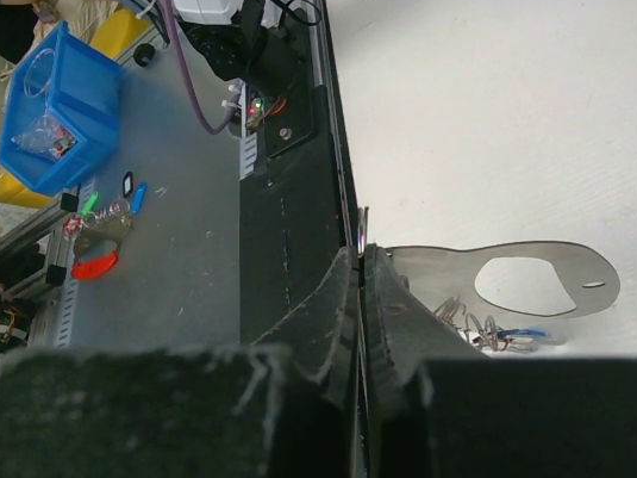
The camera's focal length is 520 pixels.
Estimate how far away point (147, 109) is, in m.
0.790
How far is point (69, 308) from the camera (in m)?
0.707
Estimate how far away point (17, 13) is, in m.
2.255
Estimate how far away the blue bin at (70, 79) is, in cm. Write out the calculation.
Physical size ≈ 24.3 cm
Edge pixels: (11, 174), (108, 57)
Apparent size = √((108 - 11)² + (174 - 57)²) = 152 px
Depth = focal length · physical size / apparent size = 520 · 24.3 / 152 = 83.1 cm
